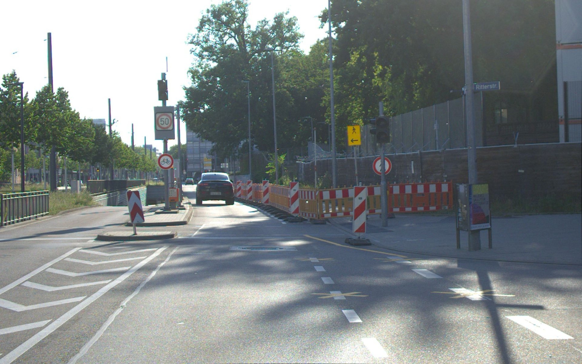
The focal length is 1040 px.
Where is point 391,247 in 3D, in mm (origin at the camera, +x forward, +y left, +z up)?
(22356, -2203, -1477)

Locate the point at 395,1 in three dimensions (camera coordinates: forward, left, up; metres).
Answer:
(50.84, -5.19, 8.61)

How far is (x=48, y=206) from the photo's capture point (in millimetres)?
37779

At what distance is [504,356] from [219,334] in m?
2.84

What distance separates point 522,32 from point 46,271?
39.1 metres

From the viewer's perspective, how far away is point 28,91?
43419 mm

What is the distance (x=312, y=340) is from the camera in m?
9.47

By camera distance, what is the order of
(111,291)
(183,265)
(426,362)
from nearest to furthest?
(426,362) < (111,291) < (183,265)

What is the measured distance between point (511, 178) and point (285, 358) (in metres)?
25.1

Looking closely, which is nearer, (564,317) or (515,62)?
(564,317)

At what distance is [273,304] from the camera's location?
12314mm

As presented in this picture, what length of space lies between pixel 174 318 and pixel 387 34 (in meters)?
42.4

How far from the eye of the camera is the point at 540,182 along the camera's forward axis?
3225 cm

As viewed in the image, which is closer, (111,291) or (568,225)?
(111,291)

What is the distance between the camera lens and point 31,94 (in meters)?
43.7

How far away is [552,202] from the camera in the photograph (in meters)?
30.9

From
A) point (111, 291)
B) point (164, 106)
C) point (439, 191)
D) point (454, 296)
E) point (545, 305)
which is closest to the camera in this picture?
point (545, 305)

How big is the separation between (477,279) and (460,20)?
3728cm

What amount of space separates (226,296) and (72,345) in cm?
390

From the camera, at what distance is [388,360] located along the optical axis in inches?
326

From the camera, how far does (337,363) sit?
8325mm

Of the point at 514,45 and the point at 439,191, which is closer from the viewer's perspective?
the point at 439,191

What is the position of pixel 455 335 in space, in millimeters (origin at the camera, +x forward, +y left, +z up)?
(9555, -1529, -1433)
